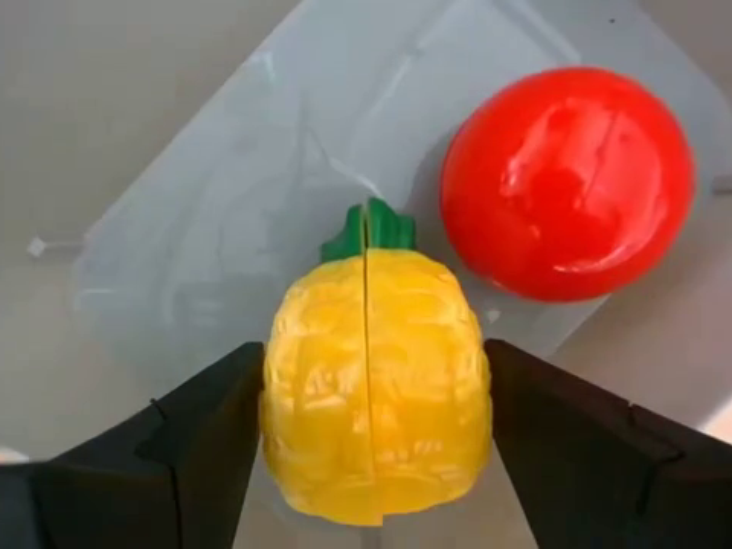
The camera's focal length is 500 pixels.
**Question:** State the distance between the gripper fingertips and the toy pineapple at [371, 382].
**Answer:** 2.3 cm

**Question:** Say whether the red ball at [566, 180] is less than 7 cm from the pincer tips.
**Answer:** Yes

